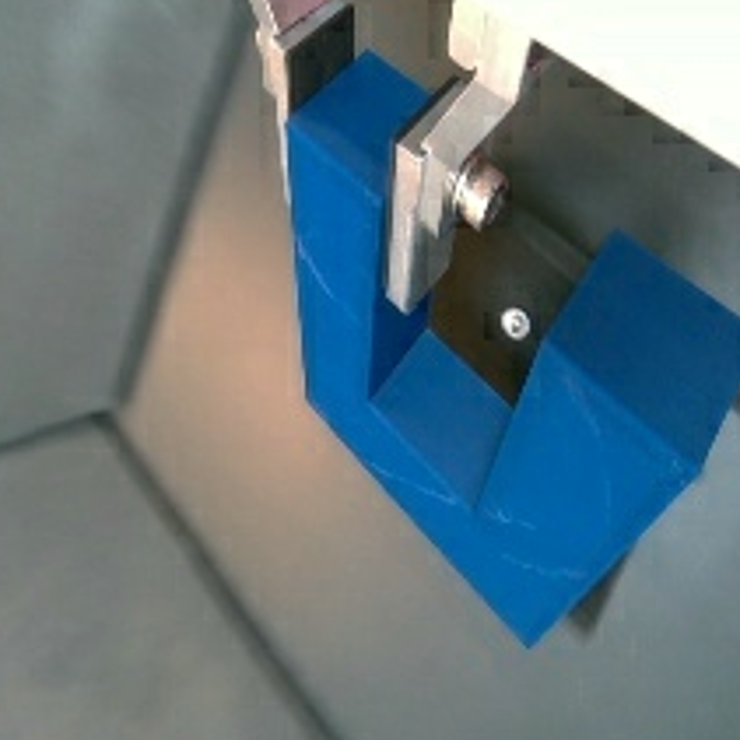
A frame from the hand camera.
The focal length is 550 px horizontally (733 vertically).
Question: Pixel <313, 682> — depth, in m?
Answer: 0.309 m

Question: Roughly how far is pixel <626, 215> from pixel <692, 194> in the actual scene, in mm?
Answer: 23 mm

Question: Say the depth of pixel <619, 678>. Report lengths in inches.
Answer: 9.4 in

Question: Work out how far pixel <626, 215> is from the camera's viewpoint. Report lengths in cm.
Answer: 22.1 cm

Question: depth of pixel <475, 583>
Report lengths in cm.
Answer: 18.3 cm

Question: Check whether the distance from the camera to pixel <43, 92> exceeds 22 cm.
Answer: yes

